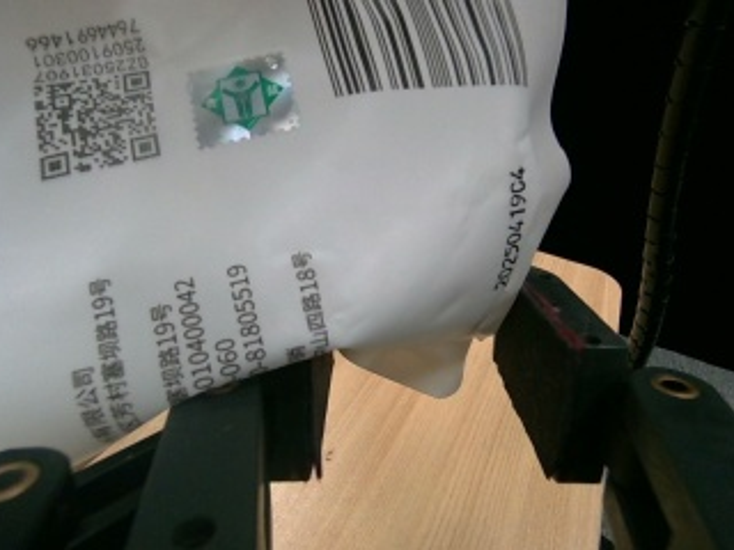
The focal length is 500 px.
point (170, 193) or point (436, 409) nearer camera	Point (170, 193).
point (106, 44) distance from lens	0.064 m.
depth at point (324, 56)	0.065 m.
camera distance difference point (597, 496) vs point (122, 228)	0.152 m.
